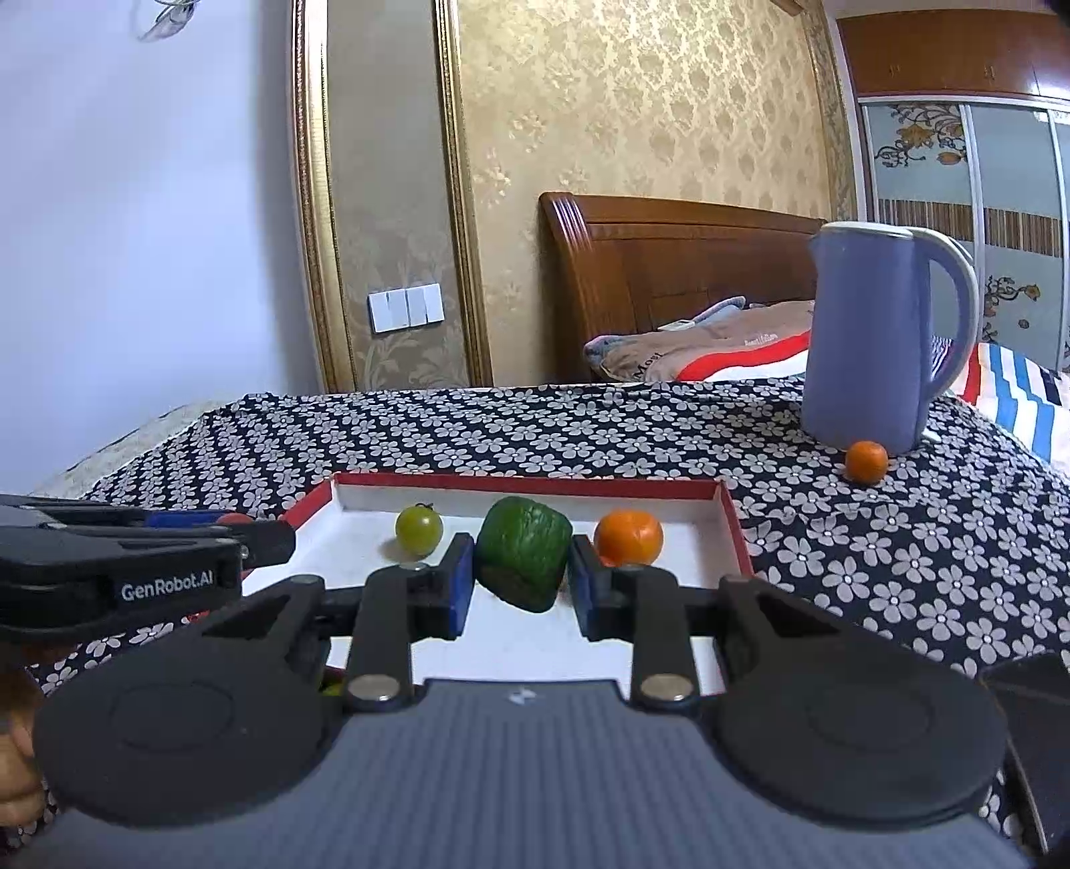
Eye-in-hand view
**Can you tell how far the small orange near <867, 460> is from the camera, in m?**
0.361 meters

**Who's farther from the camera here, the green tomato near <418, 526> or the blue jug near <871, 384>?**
the blue jug

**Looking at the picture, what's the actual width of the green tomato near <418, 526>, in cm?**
3.4 centimeters

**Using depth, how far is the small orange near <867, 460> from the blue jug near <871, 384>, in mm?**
96 millimeters

